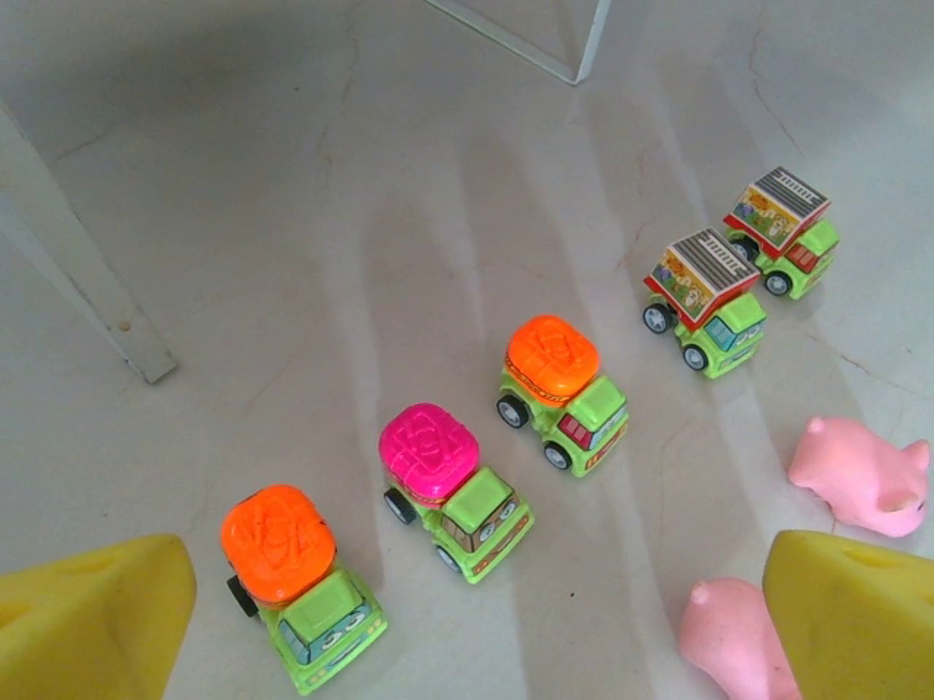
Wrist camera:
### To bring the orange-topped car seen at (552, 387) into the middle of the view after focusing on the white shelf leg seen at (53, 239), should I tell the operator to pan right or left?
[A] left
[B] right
[B] right

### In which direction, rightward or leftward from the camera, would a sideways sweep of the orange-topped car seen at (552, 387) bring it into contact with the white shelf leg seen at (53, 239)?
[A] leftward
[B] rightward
[A] leftward

